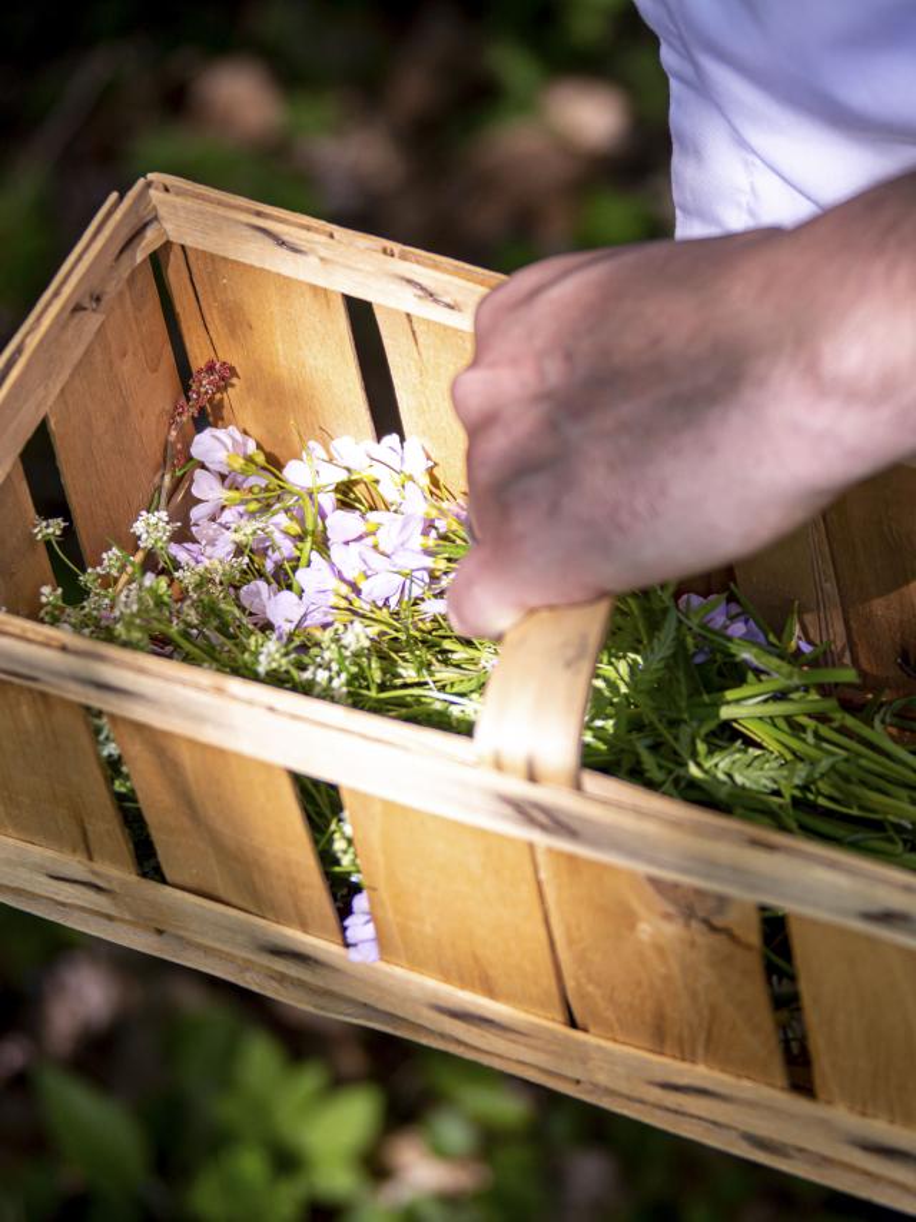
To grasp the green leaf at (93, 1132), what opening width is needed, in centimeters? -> About 3.8 centimeters, judging by the image.
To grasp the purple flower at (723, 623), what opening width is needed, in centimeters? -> About 2.9 centimeters, judging by the image.
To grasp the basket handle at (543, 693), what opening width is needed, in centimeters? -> About 3.2 centimeters, judging by the image.
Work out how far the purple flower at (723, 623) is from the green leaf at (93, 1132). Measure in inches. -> I'd say 17.0 inches.
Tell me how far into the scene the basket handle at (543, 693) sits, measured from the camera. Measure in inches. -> It's about 27.6 inches away.
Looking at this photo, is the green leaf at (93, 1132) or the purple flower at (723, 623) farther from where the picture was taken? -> The green leaf, it's more distant.
